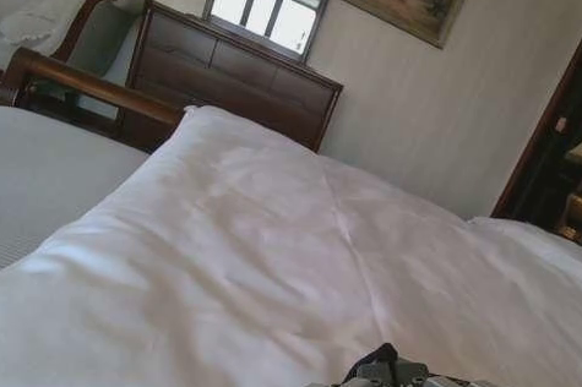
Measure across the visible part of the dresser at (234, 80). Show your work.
Actual span ~ 113.4 cm
Endpoints: (138, 43), (330, 117)
Apparent span = sqrt((330 - 138)**2 + (117 - 43)**2) = 206 px
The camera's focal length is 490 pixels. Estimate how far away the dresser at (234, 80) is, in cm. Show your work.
Depth = focal length * actual span / apparent span = 490 * 113.4 / 206 = 269.7 cm
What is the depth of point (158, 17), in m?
2.612
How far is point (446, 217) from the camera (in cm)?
142.3
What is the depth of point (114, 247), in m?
0.402
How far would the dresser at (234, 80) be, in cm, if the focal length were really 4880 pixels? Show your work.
Depth = focal length * actual span / apparent span = 4880 * 113.4 / 206 = 2686.4 cm
